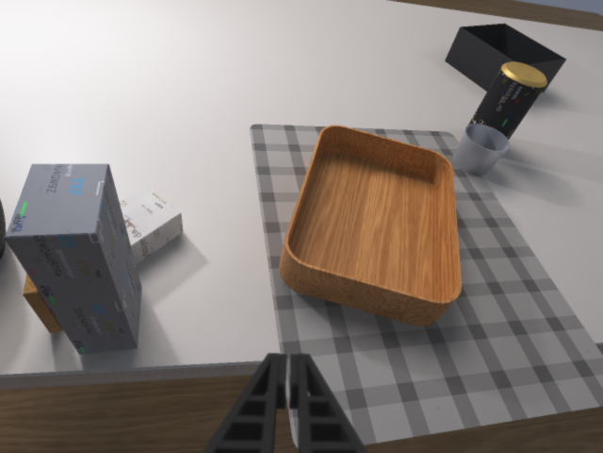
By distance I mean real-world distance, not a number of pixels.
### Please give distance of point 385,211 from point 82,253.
Approx. 0.352 metres.

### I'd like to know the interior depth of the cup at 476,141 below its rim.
Approx. 0.042 metres.

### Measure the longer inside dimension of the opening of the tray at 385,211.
Approx. 0.236 metres.

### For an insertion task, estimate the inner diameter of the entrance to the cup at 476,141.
Approx. 0.062 metres.

